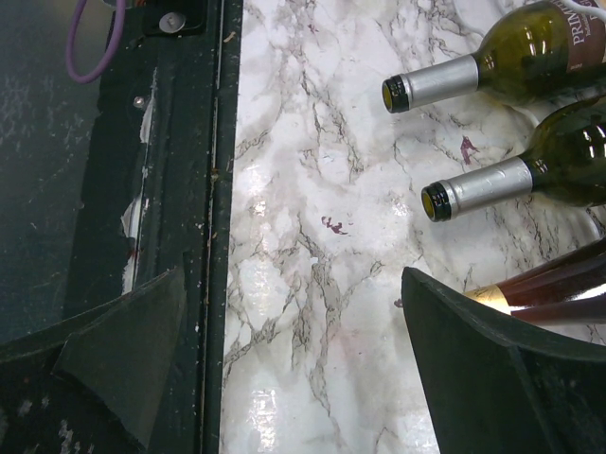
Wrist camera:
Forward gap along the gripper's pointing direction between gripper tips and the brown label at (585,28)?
I'd say 0.188 meters.
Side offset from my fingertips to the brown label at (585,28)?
Should be 0.201 meters right.
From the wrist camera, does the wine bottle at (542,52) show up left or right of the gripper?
Right, judging by the image.
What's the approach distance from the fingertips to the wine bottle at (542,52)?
That'd be 0.186 meters.
